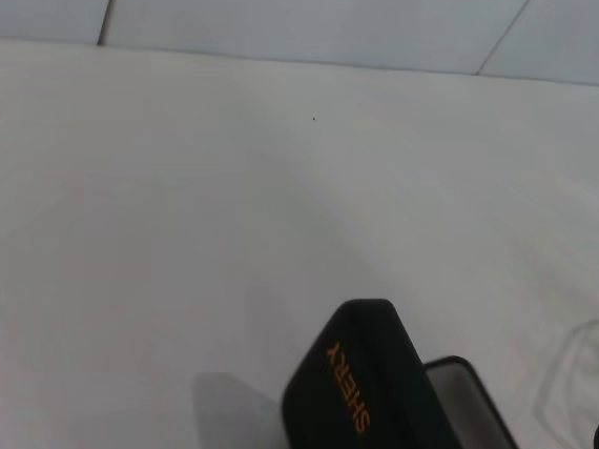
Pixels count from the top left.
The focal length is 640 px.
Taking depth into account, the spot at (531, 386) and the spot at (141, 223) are 23 centimeters apart.
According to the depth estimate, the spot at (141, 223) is 33 centimeters from the camera.
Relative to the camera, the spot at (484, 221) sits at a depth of 47 centimeters.
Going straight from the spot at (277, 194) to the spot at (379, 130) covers 15 centimeters.
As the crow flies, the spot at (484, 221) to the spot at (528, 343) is 11 centimeters.
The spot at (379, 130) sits 50 centimeters from the camera.
